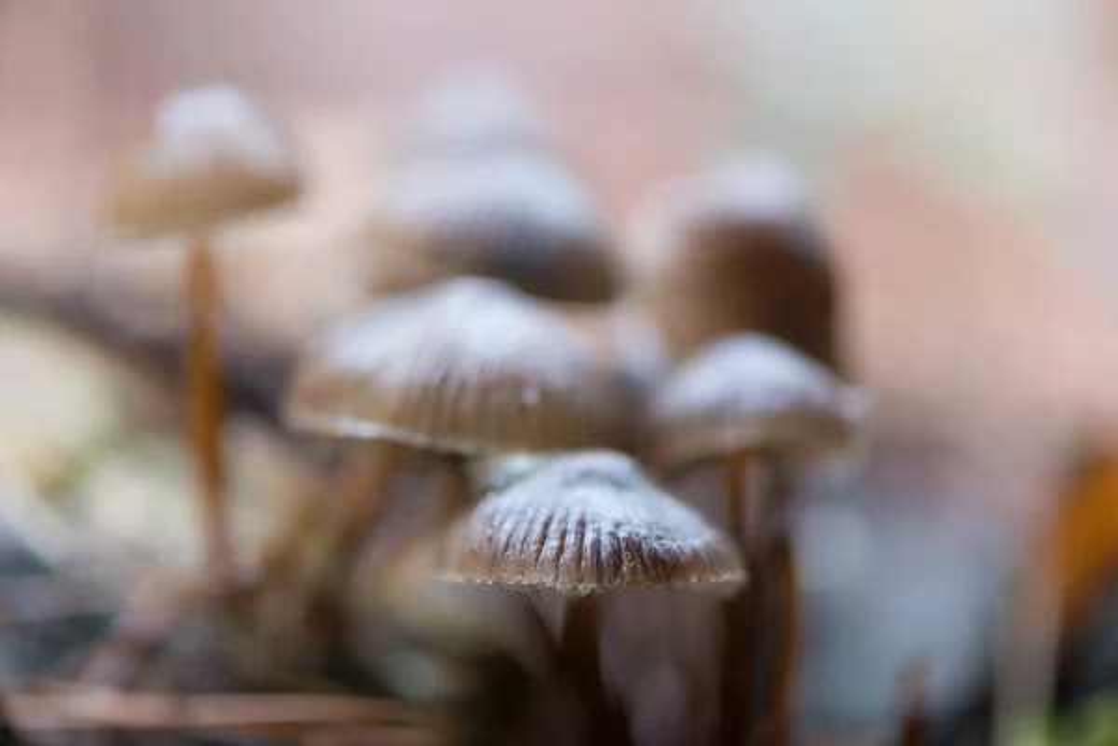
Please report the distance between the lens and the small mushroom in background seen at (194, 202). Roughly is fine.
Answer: 159 millimetres.
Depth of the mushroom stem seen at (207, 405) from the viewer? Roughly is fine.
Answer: 175 millimetres.
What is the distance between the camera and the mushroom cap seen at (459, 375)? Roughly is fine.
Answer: 152 millimetres.
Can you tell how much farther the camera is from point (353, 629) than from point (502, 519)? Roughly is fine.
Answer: 47 millimetres.
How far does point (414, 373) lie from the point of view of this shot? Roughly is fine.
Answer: 152 millimetres.
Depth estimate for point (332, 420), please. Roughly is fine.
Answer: 155 millimetres.
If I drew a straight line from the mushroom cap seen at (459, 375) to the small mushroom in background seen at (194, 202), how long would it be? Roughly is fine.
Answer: 30 millimetres.
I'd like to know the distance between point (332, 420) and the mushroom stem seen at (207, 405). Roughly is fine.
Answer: 25 millimetres.
